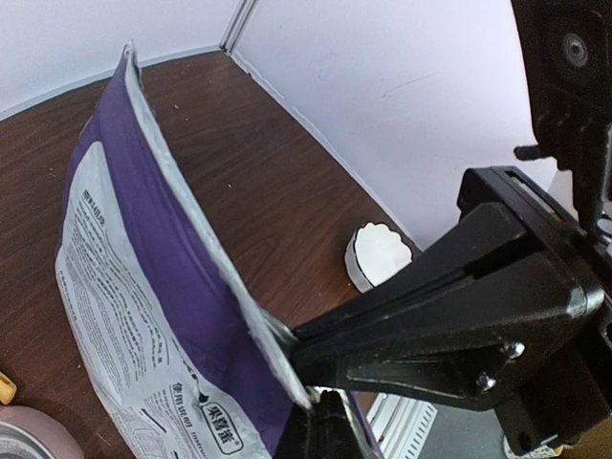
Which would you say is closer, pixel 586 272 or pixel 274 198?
pixel 586 272

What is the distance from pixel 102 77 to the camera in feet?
1.443

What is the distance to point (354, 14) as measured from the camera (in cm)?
51.7

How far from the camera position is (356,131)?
661mm

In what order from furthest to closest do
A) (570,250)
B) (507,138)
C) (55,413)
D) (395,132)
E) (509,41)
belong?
(395,132)
(507,138)
(509,41)
(55,413)
(570,250)

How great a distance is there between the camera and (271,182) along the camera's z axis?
531 mm

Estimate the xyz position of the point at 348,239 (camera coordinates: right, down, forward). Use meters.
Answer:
(0.060, 0.000, 0.561)

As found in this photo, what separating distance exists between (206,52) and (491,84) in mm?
595

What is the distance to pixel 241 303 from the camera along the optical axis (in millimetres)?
83

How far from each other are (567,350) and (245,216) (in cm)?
44.3

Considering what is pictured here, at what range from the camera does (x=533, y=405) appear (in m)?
0.080

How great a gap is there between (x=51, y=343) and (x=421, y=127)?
68.1 centimetres

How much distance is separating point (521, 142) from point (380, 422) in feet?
1.762

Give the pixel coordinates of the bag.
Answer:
[143, 287]

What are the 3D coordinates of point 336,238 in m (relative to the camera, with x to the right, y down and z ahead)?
(0.037, -0.002, 0.547)

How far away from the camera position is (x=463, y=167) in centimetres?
58.0

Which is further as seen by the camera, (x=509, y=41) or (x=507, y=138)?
(x=507, y=138)

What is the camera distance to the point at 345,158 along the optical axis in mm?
714
